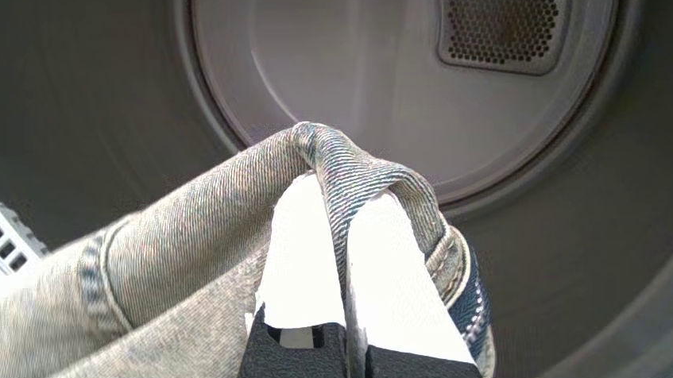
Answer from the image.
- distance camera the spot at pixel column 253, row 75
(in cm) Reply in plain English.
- Close to 80.7cm.
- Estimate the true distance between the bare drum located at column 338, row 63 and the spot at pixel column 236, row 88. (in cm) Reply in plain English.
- Approximately 16.1cm.
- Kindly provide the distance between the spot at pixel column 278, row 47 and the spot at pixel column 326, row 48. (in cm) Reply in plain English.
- Roughly 7.6cm.
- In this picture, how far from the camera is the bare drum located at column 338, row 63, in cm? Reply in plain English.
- I'd estimate 79.9cm.
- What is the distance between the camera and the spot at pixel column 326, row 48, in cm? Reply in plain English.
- I'd say 79.4cm.
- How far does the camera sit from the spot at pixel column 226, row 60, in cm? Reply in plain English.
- Maybe 79.0cm.
